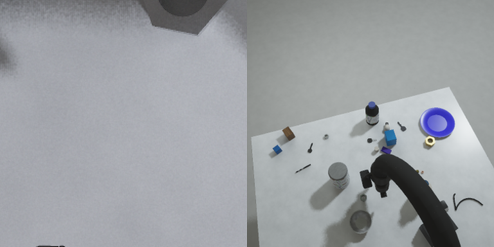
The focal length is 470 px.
At what distance from the camera does the surface at (246, 90) appear? Give it in meters. Just the number.
=> 0.160
How far off is the surface at (9, 76) from whoever took this picture? Give it in meters. Just the number.
=> 0.175
does the surface at (87, 148) exceed 0.3 m in distance from the camera
Return a boolean.
=> false
